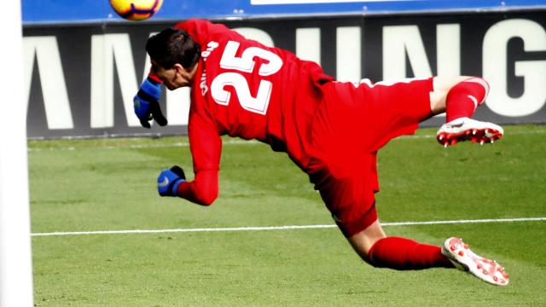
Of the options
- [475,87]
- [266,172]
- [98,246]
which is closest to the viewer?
[475,87]

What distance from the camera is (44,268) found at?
17.3m

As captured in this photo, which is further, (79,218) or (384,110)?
(79,218)

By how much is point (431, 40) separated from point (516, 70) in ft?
3.60

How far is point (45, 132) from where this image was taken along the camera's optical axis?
95.7 feet

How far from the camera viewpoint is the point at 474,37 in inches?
1158

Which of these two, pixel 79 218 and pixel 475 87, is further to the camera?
pixel 79 218

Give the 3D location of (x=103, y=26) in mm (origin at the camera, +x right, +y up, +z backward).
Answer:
(-2022, 1513, -28781)

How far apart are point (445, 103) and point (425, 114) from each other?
0.19 meters

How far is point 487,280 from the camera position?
11719 millimetres

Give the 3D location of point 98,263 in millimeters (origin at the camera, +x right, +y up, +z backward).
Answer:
(-1267, -802, -17500)

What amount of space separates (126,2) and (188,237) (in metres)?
2.38

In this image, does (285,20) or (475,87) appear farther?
(285,20)

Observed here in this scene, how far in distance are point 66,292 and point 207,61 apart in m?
3.21

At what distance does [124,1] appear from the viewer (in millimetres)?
17859

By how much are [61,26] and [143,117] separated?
49.7ft

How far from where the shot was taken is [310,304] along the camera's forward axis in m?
14.7

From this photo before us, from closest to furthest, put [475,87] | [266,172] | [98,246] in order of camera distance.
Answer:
[475,87], [98,246], [266,172]

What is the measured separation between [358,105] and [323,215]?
325 inches

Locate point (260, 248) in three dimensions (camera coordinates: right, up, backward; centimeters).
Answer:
(-9, -72, -1830)

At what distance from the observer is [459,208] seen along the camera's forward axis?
840 inches

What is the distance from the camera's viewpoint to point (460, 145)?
27.7 m

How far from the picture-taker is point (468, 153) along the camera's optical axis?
27.0m
